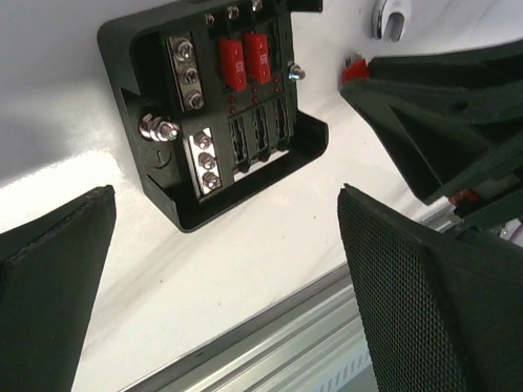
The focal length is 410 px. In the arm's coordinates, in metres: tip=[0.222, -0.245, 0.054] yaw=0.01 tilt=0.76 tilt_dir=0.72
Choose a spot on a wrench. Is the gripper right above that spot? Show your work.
Wrench: at (392, 7)
Where the gripper would land: (172, 165)
Gap right in the picture ≈ 0.158 m
Gap up in the picture ≈ 0.051 m
Picture right, in the arm's axes = (cos(yaw), sin(yaw)) = (cos(0.01), sin(0.01)) = (1.000, 0.010)
Picture up, in the arm's axes = (-sin(yaw), cos(yaw)) = (-0.010, 1.000)
Move = gap right × picture right + gap up × picture up = 0.158 × (1.000, 0.010) + 0.051 × (-0.010, 1.000) = (0.157, 0.053) m
Target = tip + move = (0.222, -0.245) + (0.157, 0.053) = (0.379, -0.192) m
Distance to move = √(0.157² + 0.053²) = 0.166 m
Lined up (within 0.02 m)? 0.166 ≥ 0.02, so no
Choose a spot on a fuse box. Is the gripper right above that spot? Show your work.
Fuse box: at (206, 74)
Where the gripper would land: (172, 165)
Gap right in the picture ≈ 0.013 m
Gap up in the picture ≈ 0.037 m
Picture right, in the arm's axes = (cos(yaw), sin(yaw)) = (cos(0.01), sin(0.01)) = (1.000, 0.010)
Picture up, in the arm's axes = (-sin(yaw), cos(yaw)) = (-0.010, 1.000)
Move = gap right × picture right + gap up × picture up = 0.013 × (1.000, 0.010) + 0.037 × (-0.010, 1.000) = (0.013, 0.037) m
Target = tip + move = (0.222, -0.245) + (0.013, 0.037) = (0.235, -0.208) m
Distance to move = √(0.013² + 0.037²) = 0.039 m
Lined up (within 0.02 m)? 0.039 ≥ 0.02, so no
